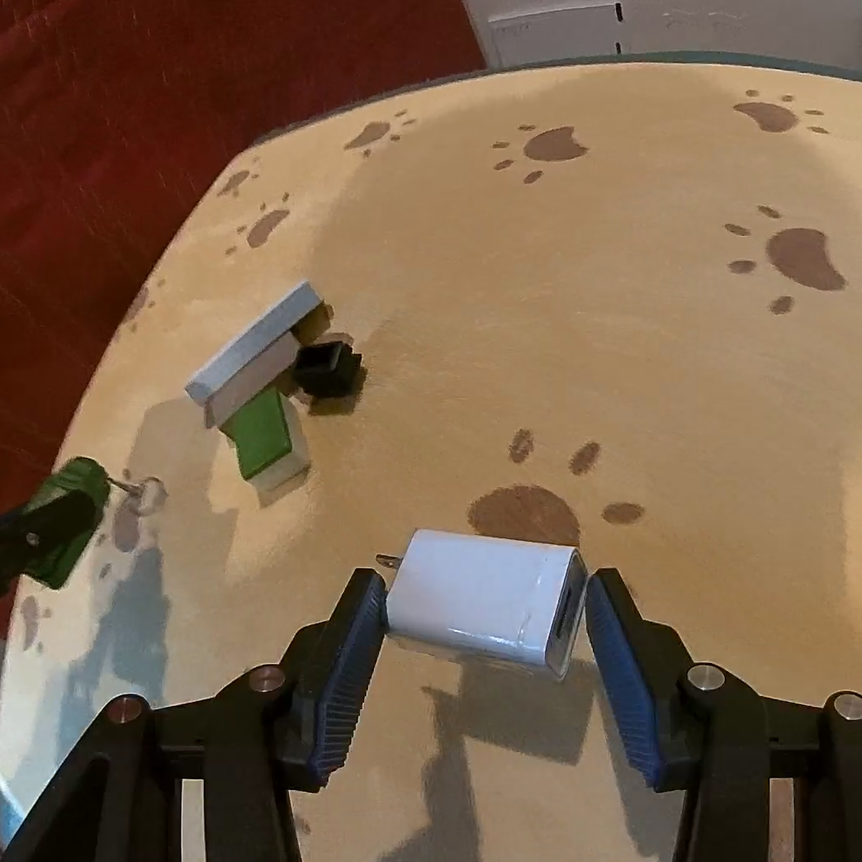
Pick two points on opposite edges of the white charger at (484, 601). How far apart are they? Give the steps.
True size ~ 2.8 cm
Opposite edges: (474, 655), (496, 538)
Apparent size = sqrt((496 - 474)**2 + (655 - 538)**2) = 119 px
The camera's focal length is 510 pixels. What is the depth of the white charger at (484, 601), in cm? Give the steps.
Distance from the camera = focal length * true size / apparent size = 510 * 2.8 / 119 = 12.0 cm
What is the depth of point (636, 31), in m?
1.07
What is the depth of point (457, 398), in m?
0.21
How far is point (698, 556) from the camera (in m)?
0.16
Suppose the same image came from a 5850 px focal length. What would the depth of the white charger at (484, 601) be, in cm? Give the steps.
Distance from the camera = focal length * true size / apparent size = 5850 * 2.8 / 119 = 137.6 cm
